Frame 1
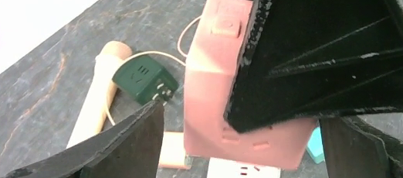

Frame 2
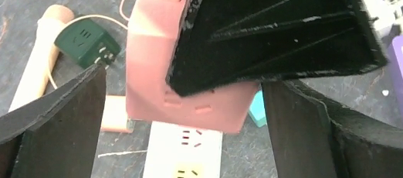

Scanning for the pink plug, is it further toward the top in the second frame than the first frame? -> yes
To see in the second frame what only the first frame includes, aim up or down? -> up
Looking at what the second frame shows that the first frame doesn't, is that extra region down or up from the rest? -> down
